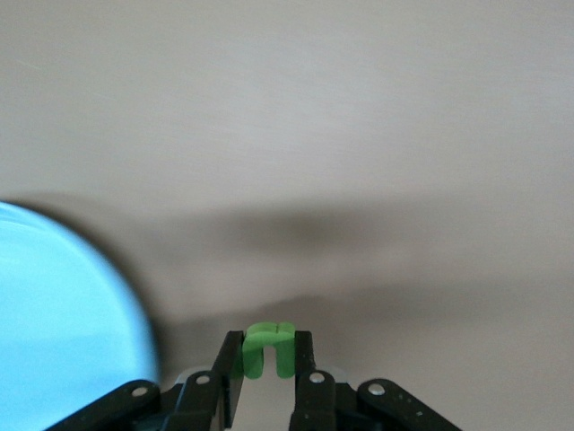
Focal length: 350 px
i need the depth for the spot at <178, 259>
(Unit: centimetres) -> roughly 21.0 centimetres
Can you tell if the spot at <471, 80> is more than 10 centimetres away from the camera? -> yes
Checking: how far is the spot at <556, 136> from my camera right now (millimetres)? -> roughly 199 millimetres
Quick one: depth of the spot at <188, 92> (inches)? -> roughly 7.7 inches
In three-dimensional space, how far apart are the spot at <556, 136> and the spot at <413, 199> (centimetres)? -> roughly 8.9 centimetres
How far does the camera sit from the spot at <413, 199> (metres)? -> roughly 0.204 metres
